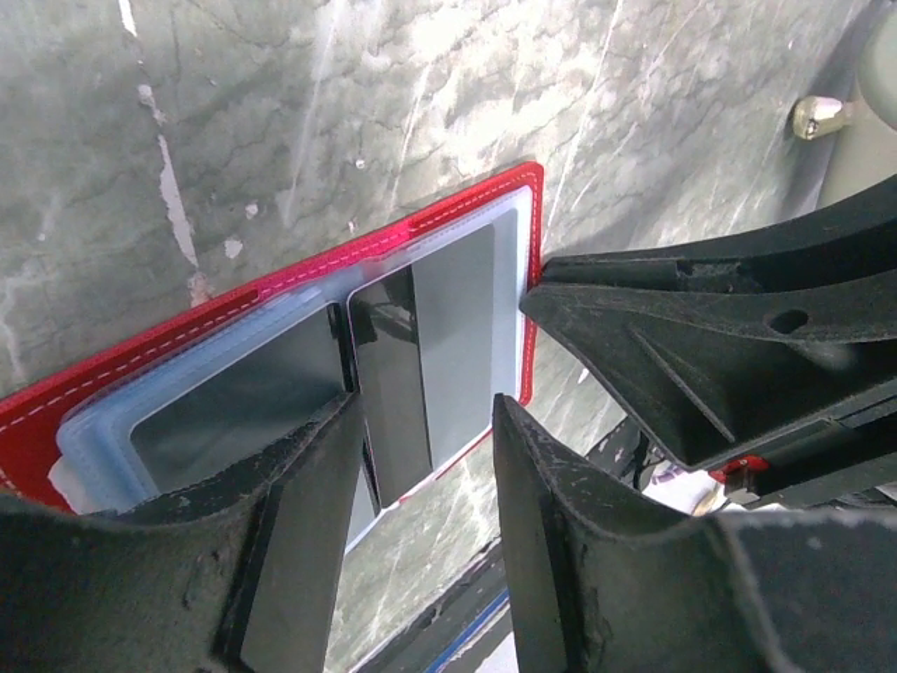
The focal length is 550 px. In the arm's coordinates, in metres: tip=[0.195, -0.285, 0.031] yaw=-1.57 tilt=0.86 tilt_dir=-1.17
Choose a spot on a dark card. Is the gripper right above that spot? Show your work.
Dark card: at (388, 400)
Where the gripper would land: (402, 379)
Offset right in the picture ≈ -0.005 m
Offset up in the picture ≈ -0.005 m
Picture right, in the arm's axes = (cos(yaw), sin(yaw)) = (cos(-1.57), sin(-1.57)) = (0.001, -1.000)
Picture up, in the arm's axes = (-sin(yaw), cos(yaw)) = (1.000, 0.001)
Move = offset right × picture right + offset up × picture up = -0.005 × (0.001, -1.000) + (-0.005) × (1.000, 0.001) = (-0.005, 0.005) m
Target = tip + move = (0.195, -0.285) + (-0.005, 0.005) = (0.190, -0.280) m
Length of the move = √((-0.005)² + 0.005²) = 0.007 m
Lined up (within 0.02 m)? 0.007 < 0.02, so yes
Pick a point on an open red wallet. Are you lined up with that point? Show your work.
Open red wallet: at (213, 306)
Where the gripper would land: (402, 379)
Offset right in the picture ≈ -0.045 m
Offset up in the picture ≈ 0.040 m
Picture right, in the arm's axes = (cos(yaw), sin(yaw)) = (cos(-1.57), sin(-1.57)) = (0.001, -1.000)
Picture up, in the arm's axes = (-sin(yaw), cos(yaw)) = (1.000, 0.001)
Move = offset right × picture right + offset up × picture up = -0.045 × (0.001, -1.000) + 0.040 × (1.000, 0.001) = (0.040, 0.045) m
Target = tip + move = (0.195, -0.285) + (0.040, 0.045) = (0.235, -0.240) m
Length of the move = √(0.040² + 0.045²) = 0.060 m
Lined up (within 0.02 m)? 0.060 ≥ 0.02, so no
